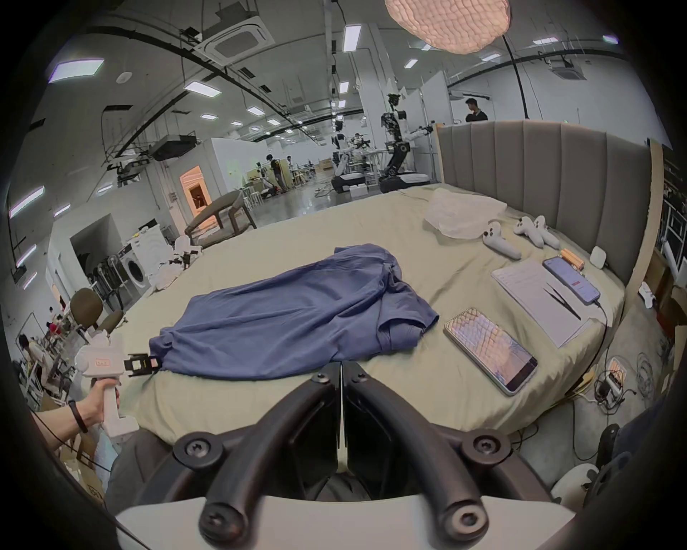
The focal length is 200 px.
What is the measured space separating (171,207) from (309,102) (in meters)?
6.466

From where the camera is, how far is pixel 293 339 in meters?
0.333

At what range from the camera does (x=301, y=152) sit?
665.3 cm

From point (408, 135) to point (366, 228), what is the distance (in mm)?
2276

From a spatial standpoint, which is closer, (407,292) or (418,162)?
(407,292)

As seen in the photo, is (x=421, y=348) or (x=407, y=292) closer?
(x=421, y=348)

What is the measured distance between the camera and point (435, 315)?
0.306m

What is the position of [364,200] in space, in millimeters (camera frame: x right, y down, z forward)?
(115, -418, 1086)

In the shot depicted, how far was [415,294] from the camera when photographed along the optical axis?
35.0cm

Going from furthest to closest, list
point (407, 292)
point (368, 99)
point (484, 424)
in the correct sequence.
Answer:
point (368, 99), point (407, 292), point (484, 424)

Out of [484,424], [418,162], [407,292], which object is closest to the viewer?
[484,424]

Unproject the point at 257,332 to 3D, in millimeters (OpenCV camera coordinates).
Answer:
(-174, 115, 378)

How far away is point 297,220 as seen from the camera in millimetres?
1046

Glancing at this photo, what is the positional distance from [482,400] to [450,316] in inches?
6.01

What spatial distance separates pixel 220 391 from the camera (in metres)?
0.272

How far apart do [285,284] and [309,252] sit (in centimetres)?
18.1

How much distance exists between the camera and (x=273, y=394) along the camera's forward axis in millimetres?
259

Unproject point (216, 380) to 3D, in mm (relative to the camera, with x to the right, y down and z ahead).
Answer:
(-233, 191, 293)

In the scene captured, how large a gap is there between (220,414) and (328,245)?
0.552m

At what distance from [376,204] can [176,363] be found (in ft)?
3.234

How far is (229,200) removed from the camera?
1735 millimetres

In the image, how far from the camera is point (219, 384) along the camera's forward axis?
28.6cm

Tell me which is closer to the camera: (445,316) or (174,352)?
(445,316)
